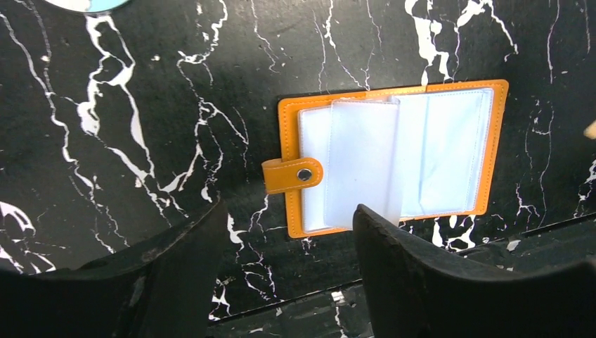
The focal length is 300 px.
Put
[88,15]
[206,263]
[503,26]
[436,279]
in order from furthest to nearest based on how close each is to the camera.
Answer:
[503,26], [88,15], [206,263], [436,279]

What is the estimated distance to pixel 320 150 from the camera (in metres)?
0.201

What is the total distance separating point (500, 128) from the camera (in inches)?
8.54

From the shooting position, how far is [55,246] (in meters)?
0.215

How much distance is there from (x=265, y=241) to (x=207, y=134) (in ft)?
0.307

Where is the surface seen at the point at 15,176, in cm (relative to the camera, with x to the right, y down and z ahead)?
(-17.9, 0.3, 19.4)

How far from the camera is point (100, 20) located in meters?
0.168

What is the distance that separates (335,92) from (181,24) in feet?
0.333

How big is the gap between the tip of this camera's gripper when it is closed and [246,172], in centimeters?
7.2

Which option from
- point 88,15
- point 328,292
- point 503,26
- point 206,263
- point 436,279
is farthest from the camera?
point 328,292

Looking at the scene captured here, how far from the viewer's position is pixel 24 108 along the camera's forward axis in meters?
0.180

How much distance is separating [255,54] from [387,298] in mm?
153

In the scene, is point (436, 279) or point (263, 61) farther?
point (263, 61)

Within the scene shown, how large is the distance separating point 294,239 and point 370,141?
0.096 meters

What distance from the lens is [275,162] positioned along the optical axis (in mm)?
198

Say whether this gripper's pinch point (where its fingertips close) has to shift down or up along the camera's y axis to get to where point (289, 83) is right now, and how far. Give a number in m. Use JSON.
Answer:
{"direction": "up", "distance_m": 0.074}

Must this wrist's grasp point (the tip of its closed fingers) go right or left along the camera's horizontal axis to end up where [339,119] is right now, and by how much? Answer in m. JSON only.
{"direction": "right", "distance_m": 0.032}

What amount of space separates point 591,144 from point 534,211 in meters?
0.066

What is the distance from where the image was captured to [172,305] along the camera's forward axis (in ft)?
0.273

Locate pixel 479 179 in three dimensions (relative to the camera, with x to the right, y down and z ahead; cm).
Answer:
(14.2, 0.6, 22.9)

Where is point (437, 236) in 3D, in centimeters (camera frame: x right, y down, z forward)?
(12.3, 5.5, 25.6)

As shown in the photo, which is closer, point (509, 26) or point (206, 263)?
point (206, 263)

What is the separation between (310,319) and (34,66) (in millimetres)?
274

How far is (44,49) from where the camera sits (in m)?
0.170

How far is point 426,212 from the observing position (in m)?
0.233

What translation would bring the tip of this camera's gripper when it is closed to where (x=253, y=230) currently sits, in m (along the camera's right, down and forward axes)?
(-0.027, 0.027, 0.081)

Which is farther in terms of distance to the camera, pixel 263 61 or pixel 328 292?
pixel 328 292
